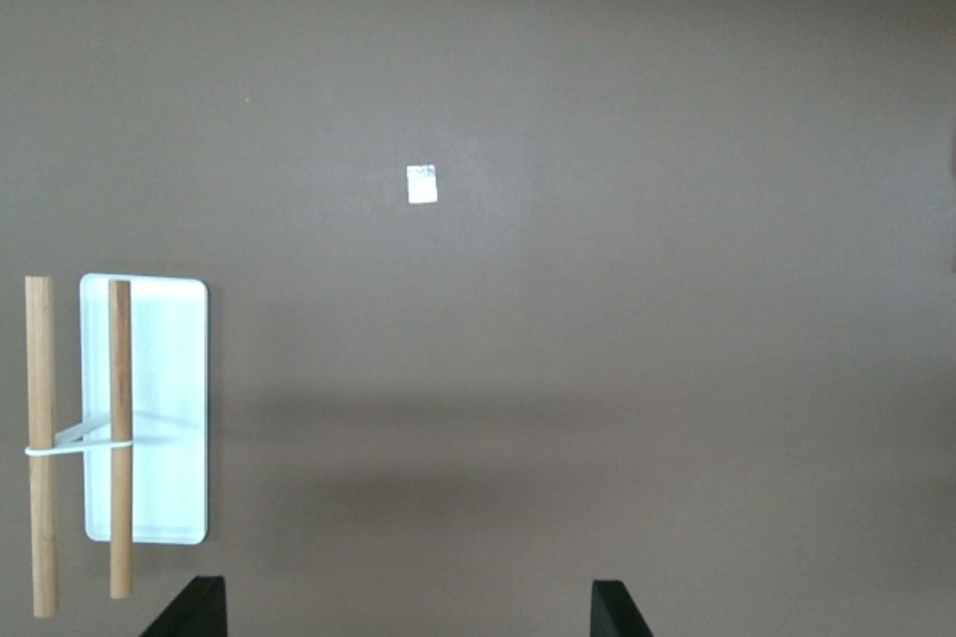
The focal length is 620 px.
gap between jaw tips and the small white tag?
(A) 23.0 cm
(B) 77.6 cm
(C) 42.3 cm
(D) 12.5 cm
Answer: (C) 42.3 cm
